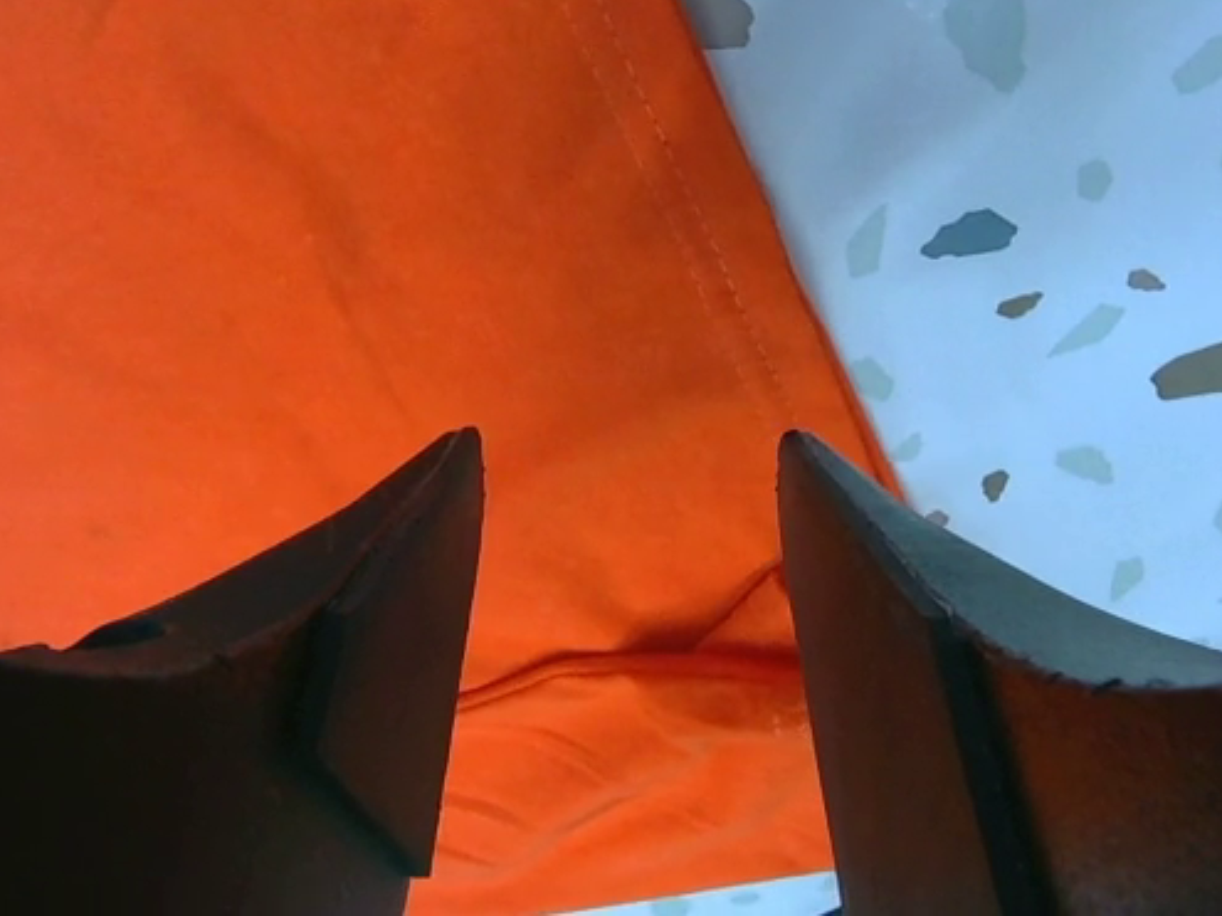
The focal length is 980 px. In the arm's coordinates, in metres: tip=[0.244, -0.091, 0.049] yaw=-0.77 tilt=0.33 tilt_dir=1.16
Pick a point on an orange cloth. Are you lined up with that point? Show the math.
Orange cloth: at (297, 144)
Going straight down, the gripper lands at: (657, 314)
Offset right in the image ≈ -0.065 m
Offset up in the image ≈ 0.032 m
Image right, in the arm's axes = (cos(yaw), sin(yaw)) = (cos(-0.77), sin(-0.77)) = (0.718, -0.696)
Image up, in the arm's axes = (-sin(yaw), cos(yaw)) = (0.696, 0.718)
Move = offset right * image right + offset up * image up = -0.065 * (0.718, -0.696) + 0.032 * (0.696, 0.718) = (-0.024, 0.068) m
Target = tip + move = (0.244, -0.091) + (-0.024, 0.068) = (0.220, -0.023) m
Distance to move = sqrt((-0.024)^2 + 0.068^2) = 0.072 m
Lined up (within 0.02 m)? 0.072 >= 0.02, so no
